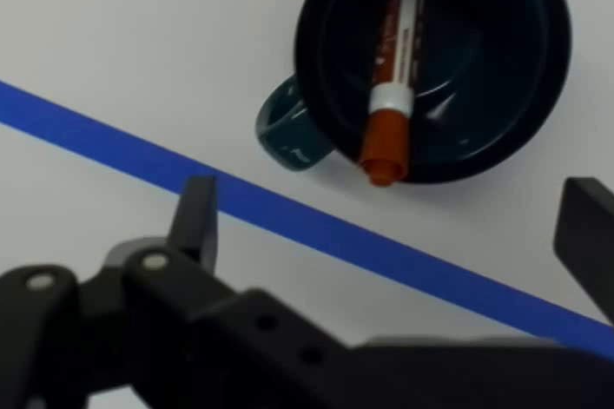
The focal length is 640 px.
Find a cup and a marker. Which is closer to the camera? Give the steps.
Cup: pixel (494, 56), depth ≈ 28.9 cm
Marker: pixel (383, 161), depth ≈ 23.5 cm
Comparison: 23.5 < 28.9
Answer: marker
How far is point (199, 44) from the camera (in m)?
0.336
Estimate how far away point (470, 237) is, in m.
0.364
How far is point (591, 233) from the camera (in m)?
0.143
